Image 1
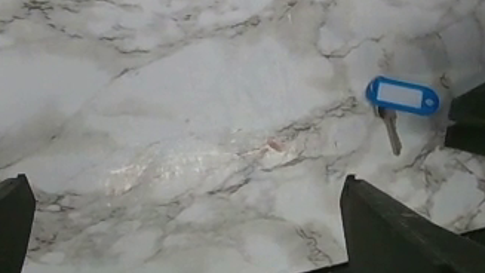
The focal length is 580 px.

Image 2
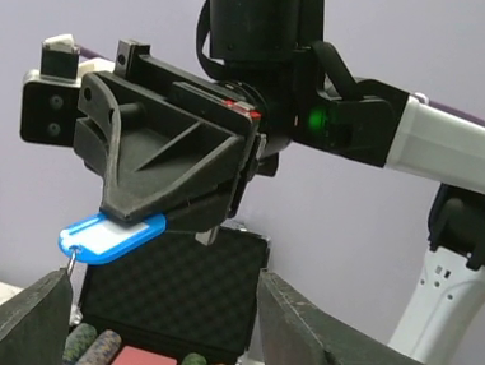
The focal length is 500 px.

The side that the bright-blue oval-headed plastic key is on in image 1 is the right.
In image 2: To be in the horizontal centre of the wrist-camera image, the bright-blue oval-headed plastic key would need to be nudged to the right.
